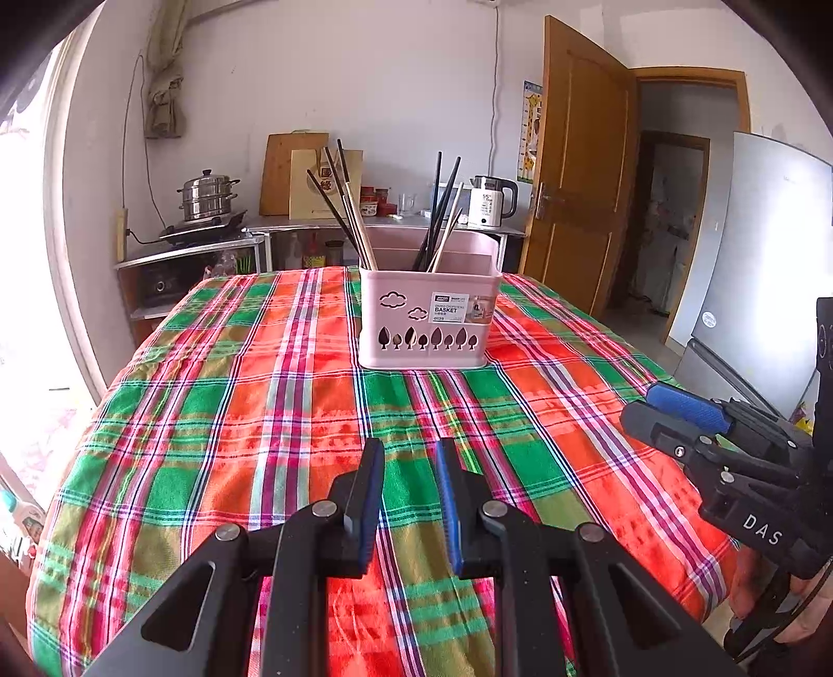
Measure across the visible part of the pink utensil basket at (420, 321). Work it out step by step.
True span ~ 13.8 cm
Opposite edges: (361, 297), (494, 302)
Span in the image = sqrt((494 - 361)**2 + (302 - 297)**2) = 133 px
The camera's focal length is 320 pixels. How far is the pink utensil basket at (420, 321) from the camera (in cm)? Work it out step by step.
Depth = focal length * true span / span in the image = 320 * 13.8 / 133 = 33.2 cm
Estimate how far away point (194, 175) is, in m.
1.137
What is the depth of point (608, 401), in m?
0.324
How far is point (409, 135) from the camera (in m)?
1.350
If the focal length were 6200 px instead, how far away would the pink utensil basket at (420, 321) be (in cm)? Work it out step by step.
Depth = focal length * true span / span in the image = 6200 * 13.8 / 133 = 643.3 cm
